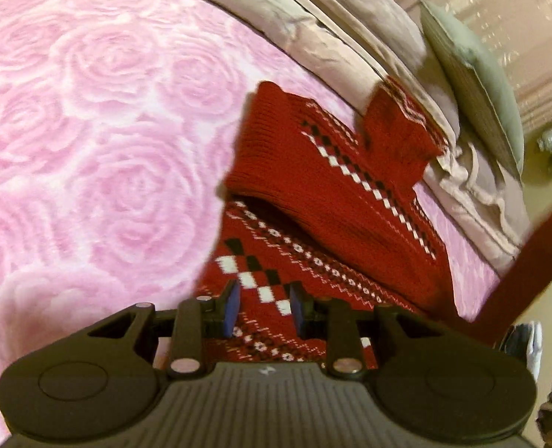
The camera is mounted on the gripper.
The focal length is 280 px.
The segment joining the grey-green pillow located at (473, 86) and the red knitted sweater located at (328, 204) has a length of 39.7 cm.
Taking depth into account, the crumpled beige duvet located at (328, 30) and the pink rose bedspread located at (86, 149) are 39.0 cm apart.
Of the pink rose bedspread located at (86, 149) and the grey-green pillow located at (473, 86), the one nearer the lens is the pink rose bedspread.
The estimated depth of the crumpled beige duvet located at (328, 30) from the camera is 36.4 cm.
